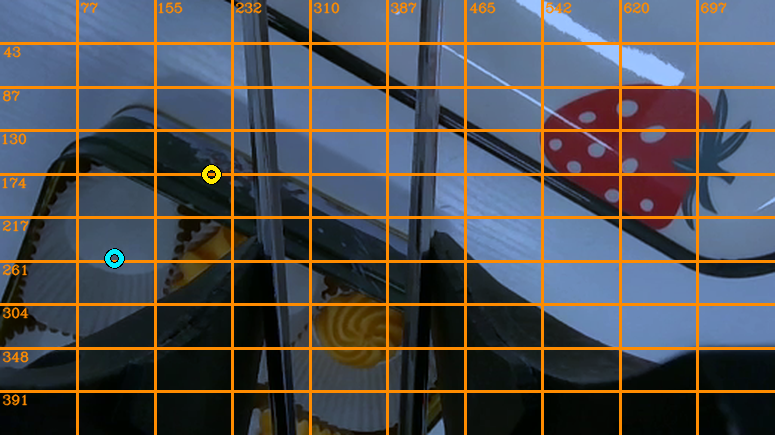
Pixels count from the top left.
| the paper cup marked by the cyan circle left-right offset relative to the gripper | 10.6 centimeters left |
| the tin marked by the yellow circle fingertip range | 8.5 centimeters |
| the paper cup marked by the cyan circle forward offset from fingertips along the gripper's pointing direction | 5.4 centimeters |
